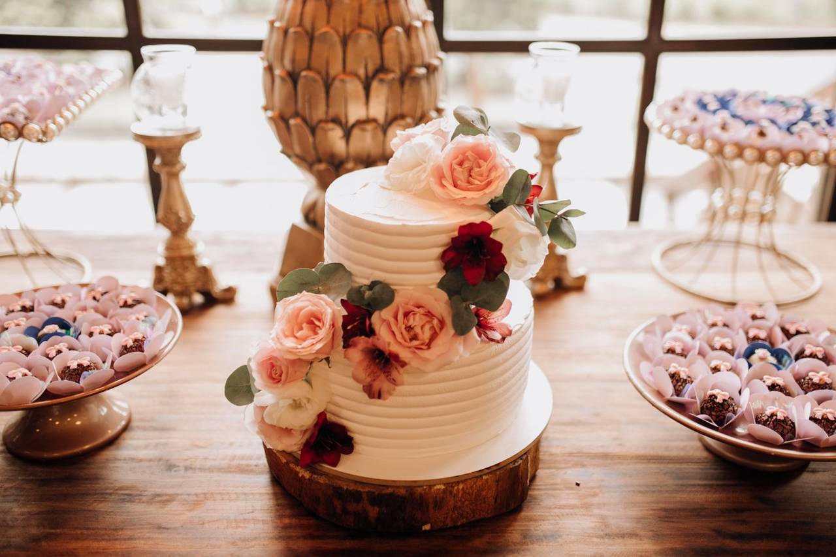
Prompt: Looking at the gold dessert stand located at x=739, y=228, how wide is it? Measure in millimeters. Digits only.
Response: 272

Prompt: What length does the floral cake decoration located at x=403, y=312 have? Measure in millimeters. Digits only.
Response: 322

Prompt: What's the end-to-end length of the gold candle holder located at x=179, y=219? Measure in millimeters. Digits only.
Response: 229

